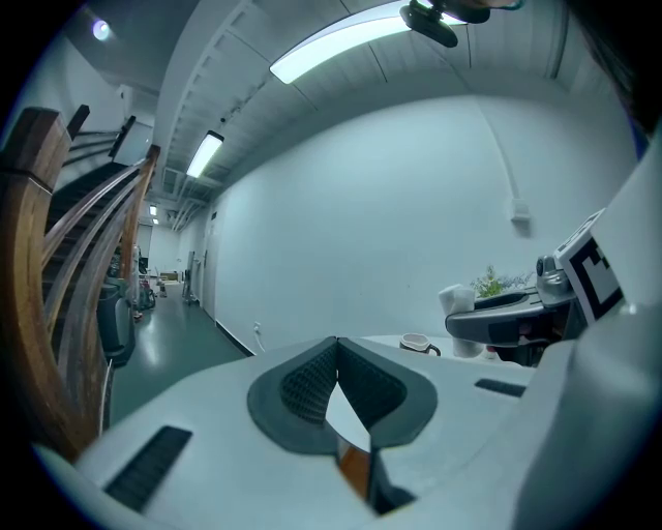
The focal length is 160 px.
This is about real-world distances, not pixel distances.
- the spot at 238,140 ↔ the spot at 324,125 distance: 134.6 centimeters.
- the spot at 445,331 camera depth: 58.1 centimeters.
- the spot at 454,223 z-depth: 60.2 centimeters.
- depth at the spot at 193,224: 350.8 centimeters.
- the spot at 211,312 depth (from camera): 207.2 centimeters.
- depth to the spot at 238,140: 157.3 centimeters.
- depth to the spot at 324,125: 111.8 centimeters.
